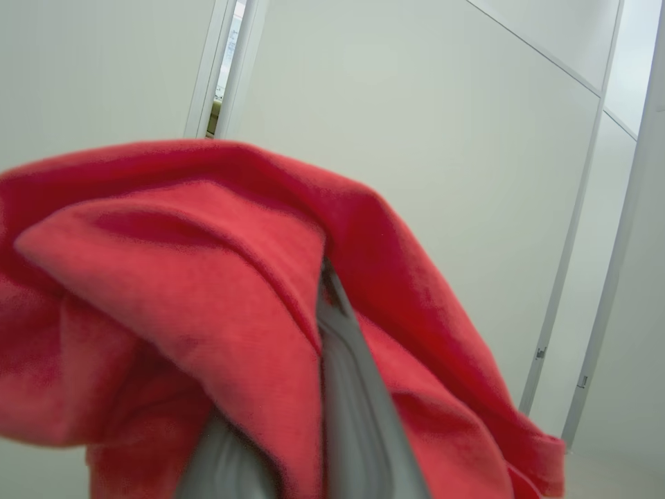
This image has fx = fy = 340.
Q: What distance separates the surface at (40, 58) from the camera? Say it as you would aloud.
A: fifteen inches
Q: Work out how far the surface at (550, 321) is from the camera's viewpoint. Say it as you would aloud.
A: forty-one inches
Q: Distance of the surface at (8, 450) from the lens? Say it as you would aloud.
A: seventeen inches
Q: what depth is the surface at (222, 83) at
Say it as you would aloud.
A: twenty inches
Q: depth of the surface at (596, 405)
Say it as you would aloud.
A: thirty-five inches
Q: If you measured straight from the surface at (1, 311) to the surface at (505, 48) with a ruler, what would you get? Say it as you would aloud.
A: thirty-eight inches
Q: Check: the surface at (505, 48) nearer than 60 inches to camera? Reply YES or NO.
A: YES
